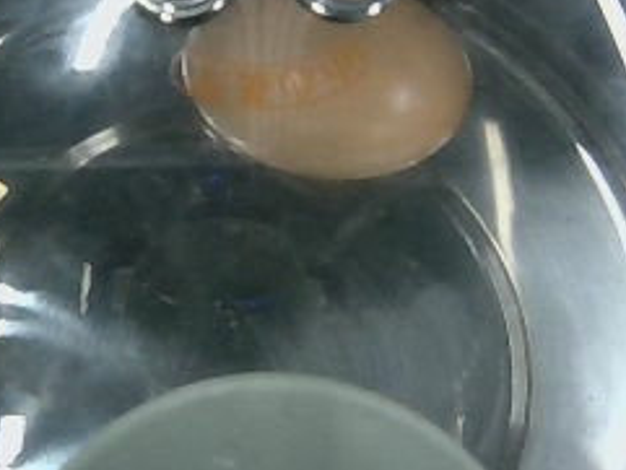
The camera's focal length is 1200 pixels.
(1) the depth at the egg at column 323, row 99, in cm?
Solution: 23.4 cm
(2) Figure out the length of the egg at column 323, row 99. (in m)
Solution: 0.057 m
